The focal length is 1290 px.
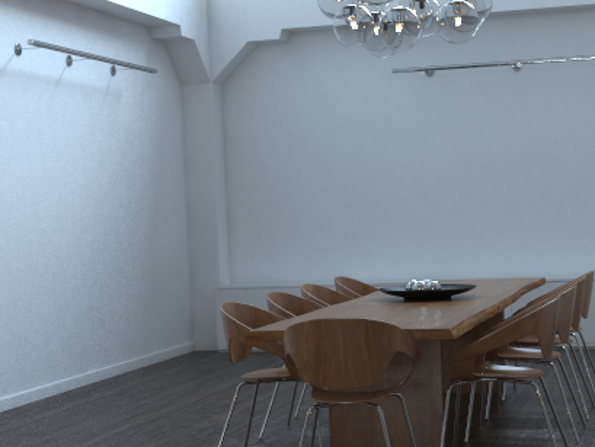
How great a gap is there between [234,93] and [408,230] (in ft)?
7.06

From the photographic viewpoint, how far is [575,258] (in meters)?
11.7

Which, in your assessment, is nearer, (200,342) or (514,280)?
(514,280)

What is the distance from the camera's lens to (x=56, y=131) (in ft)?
32.5

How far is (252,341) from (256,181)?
6569 mm

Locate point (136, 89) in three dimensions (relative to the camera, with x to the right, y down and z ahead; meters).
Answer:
(-1.41, -1.16, 11.39)

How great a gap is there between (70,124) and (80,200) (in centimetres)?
60

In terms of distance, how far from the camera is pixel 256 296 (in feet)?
39.6

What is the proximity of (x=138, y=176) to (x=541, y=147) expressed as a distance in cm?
364

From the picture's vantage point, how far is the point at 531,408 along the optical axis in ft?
26.6

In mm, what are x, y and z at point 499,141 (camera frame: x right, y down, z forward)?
(1852, -741, 11873)

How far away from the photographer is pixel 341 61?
484 inches

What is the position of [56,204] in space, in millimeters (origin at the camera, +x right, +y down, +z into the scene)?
(-1831, -139, 9853)

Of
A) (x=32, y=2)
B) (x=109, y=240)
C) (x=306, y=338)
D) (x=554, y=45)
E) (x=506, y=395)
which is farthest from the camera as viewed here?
(x=554, y=45)

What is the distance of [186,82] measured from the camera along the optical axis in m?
12.4

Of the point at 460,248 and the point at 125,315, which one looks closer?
the point at 125,315

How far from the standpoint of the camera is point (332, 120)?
12316 millimetres

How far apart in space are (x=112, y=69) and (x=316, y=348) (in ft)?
19.1

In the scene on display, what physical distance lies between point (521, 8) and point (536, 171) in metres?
1.46

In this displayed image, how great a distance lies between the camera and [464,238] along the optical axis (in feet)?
39.3

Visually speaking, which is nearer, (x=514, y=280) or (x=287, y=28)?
(x=514, y=280)

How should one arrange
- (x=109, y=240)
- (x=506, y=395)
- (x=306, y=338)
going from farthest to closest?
(x=109, y=240)
(x=506, y=395)
(x=306, y=338)

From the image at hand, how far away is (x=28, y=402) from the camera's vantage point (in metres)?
9.27
